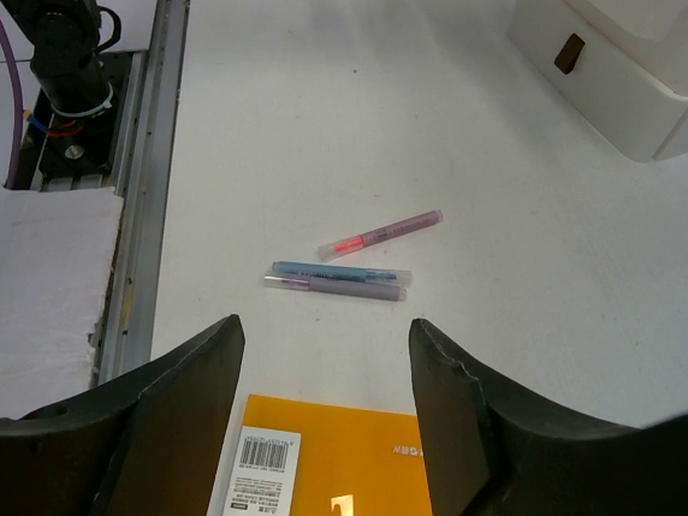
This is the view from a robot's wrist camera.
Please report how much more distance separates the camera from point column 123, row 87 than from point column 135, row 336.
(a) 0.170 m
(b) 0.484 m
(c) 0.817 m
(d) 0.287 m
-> a
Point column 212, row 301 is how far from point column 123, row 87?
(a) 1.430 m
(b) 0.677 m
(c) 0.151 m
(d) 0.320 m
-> d
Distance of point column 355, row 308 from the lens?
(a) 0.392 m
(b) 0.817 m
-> a
